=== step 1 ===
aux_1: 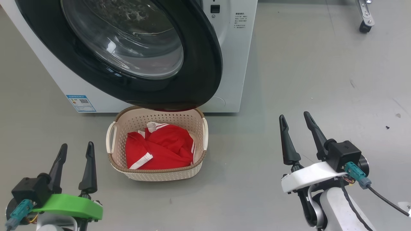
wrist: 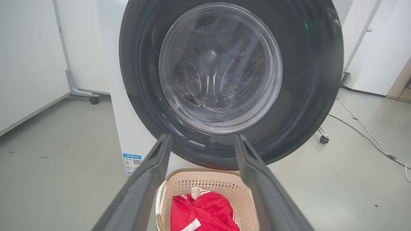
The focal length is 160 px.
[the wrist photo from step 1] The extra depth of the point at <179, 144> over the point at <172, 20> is 10 cm.
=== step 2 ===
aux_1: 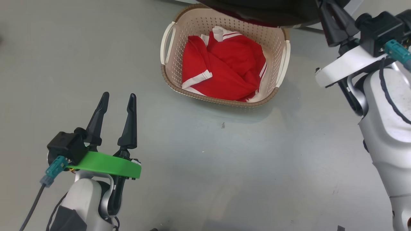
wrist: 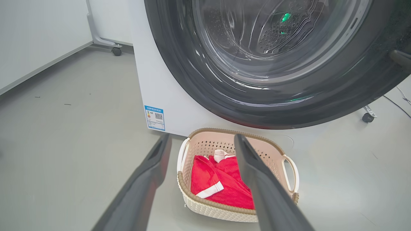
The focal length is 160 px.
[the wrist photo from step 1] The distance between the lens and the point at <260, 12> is 31 cm.
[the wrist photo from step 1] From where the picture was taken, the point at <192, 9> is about 32 cm away.
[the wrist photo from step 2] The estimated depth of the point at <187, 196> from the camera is 31 cm.
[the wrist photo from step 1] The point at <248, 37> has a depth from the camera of 36 cm.
